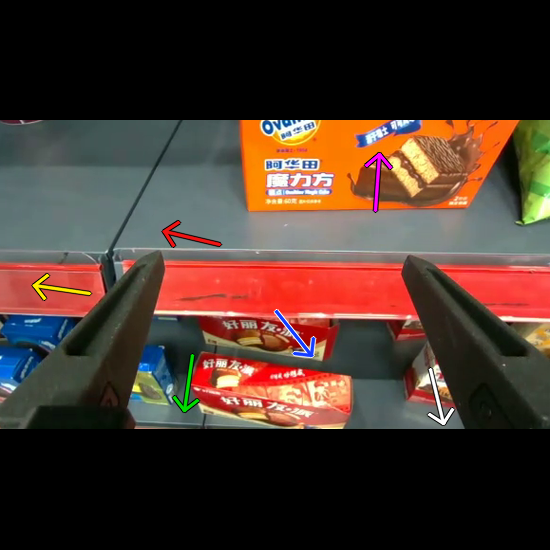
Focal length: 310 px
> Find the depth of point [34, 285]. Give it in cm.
21.9 cm
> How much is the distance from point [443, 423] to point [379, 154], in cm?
51.8 cm
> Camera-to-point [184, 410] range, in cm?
56.2 cm
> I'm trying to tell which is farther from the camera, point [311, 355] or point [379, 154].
Point [311, 355]
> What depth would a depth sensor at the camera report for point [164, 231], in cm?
23.5 cm
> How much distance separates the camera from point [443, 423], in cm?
54.1 cm
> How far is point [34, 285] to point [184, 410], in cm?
42.0 cm
